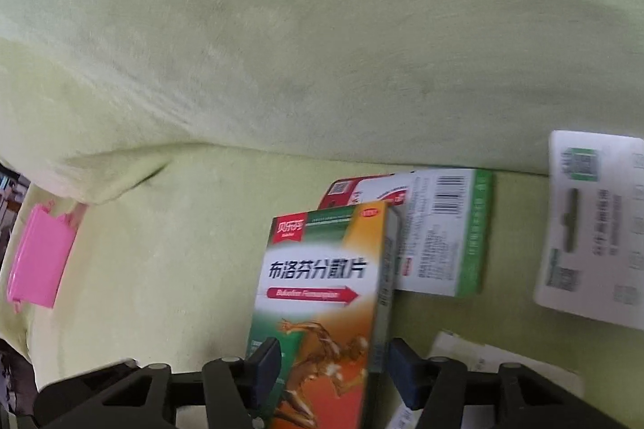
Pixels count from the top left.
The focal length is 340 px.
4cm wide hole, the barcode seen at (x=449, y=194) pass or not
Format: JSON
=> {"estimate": true}
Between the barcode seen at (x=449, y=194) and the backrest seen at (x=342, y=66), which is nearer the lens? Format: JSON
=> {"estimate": "backrest"}
